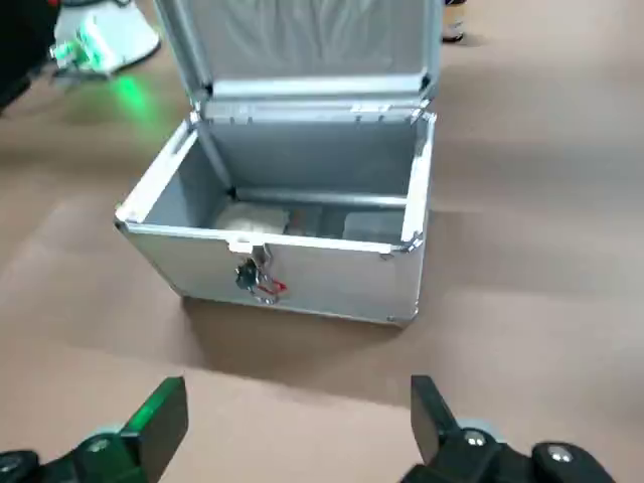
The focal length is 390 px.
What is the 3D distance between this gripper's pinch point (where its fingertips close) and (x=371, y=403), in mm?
183

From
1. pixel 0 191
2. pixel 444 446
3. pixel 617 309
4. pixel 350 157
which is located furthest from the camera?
pixel 0 191

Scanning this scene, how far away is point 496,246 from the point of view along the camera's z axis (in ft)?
1.263

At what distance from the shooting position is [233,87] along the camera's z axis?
0.408m

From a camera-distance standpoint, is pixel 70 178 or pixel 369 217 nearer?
pixel 369 217

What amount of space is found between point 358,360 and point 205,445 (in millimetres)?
144

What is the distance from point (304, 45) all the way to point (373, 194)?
16.7cm

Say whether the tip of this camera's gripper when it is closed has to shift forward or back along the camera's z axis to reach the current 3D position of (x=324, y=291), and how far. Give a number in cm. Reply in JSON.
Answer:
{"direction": "forward", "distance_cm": 16.9}

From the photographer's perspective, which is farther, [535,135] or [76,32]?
[76,32]

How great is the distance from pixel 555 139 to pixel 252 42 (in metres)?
0.363

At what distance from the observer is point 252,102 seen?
0.397 m

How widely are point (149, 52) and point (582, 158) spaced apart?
2.688 feet

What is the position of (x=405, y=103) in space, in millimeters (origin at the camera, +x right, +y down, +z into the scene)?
(75, -129, 356)

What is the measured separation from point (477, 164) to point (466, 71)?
0.668 ft

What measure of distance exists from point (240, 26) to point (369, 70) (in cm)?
12.8

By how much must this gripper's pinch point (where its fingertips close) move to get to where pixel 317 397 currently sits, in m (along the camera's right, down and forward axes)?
(0.004, 0.075, 0.171)

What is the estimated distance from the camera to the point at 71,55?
2.523 feet

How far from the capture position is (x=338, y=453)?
0.298 metres

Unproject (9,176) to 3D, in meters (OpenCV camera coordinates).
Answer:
(-0.507, -0.108, 0.625)

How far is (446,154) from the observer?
47.6 centimetres

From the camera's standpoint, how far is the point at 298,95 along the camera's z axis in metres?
0.387

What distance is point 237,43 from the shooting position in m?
0.376

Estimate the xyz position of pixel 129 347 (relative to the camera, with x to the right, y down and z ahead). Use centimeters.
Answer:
(-19.5, 10.5, 38.9)

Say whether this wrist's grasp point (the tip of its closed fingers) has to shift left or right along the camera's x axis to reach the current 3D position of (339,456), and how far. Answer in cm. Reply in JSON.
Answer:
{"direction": "right", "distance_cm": 2.1}

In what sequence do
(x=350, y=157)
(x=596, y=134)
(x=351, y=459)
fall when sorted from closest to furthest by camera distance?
(x=351, y=459), (x=350, y=157), (x=596, y=134)

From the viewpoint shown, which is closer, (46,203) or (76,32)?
(46,203)

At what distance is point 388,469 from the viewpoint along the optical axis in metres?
0.285
